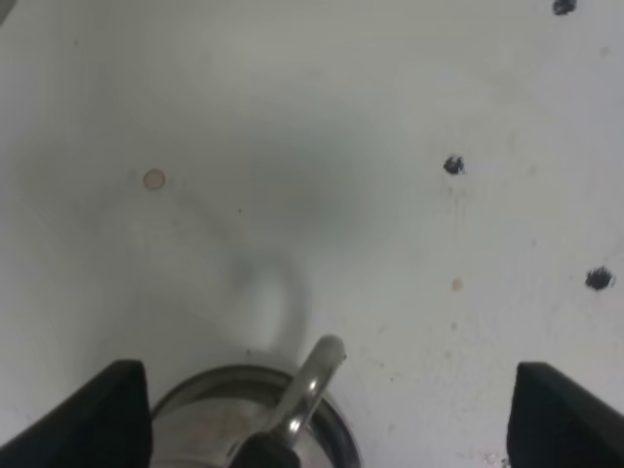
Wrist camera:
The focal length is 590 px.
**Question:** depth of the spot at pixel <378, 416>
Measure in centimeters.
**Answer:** 27.1 centimeters.

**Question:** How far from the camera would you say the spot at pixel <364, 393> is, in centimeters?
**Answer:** 27.2 centimeters.

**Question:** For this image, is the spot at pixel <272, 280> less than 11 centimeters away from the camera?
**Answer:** No.

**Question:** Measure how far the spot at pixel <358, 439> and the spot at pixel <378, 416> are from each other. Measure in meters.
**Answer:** 0.014 meters.

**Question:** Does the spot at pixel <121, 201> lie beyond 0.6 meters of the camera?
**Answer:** No.

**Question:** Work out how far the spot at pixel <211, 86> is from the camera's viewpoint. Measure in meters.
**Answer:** 0.285 meters.

